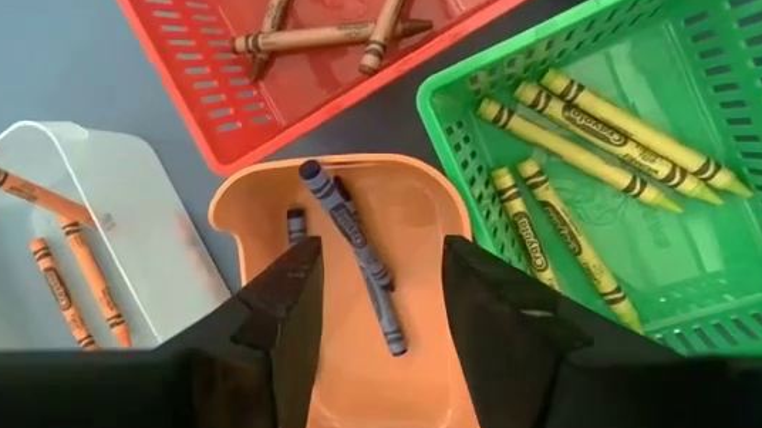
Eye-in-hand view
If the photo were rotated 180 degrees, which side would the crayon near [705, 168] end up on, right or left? Left
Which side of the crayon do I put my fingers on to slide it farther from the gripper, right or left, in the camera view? Left
